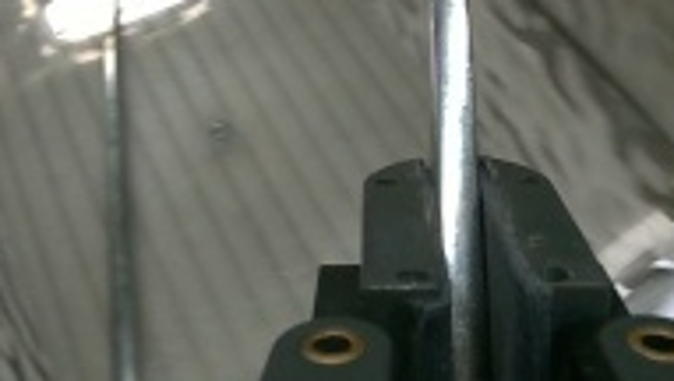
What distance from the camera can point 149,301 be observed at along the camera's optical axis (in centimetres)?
23.0

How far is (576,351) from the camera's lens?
73 millimetres

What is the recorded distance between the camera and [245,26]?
28.8 cm

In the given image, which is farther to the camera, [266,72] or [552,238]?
[266,72]

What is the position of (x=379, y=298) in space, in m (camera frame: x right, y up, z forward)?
(0.004, -0.011, 0.078)

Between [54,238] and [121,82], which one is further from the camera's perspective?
[121,82]

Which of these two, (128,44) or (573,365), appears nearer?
(573,365)

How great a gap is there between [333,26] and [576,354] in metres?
0.227

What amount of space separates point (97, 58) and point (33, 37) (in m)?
0.029

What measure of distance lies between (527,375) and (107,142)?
0.213 metres

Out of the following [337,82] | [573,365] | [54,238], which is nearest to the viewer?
[573,365]

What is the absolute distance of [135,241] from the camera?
24.2cm

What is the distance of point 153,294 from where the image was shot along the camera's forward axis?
231mm

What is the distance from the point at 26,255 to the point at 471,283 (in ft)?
0.621

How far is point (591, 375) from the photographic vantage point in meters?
0.069

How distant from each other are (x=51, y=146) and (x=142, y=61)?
0.045 m

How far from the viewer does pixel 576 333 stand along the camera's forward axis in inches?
2.89

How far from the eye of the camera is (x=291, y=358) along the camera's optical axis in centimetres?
7.0

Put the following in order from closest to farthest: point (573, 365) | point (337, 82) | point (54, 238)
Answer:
point (573, 365) → point (54, 238) → point (337, 82)

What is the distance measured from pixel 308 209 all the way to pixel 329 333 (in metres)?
0.170

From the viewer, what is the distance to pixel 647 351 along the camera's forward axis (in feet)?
0.222

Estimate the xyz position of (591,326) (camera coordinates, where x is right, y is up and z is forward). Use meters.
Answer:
(0.025, -0.013, 0.073)

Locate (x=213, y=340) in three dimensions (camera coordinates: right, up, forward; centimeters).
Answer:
(-3.5, -4.2, 22.2)
